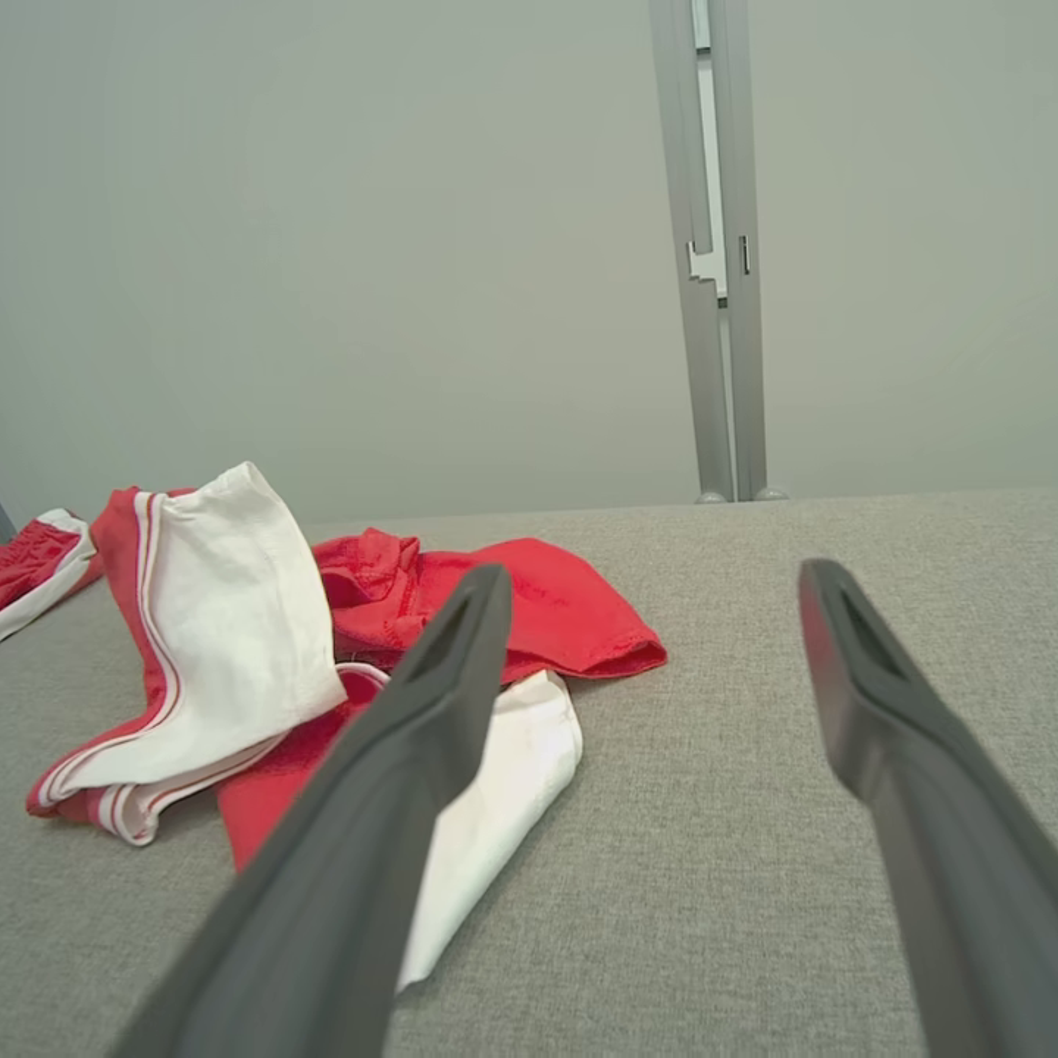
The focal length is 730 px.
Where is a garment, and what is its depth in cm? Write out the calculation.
Position in the image: (207, 560)
Edge pixels: (173, 802), (253, 467)
Size in the image = √((253 - 173)² + (802 - 467)²) = 344 px
Actual size ≈ 14.3 cm
Distance from the camera = focal length × actual size / size in the image = 730 × 14.3 / 344 = 30.3 cm
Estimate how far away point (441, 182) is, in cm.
70.9
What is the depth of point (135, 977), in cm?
23.3
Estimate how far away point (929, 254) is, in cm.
67.0
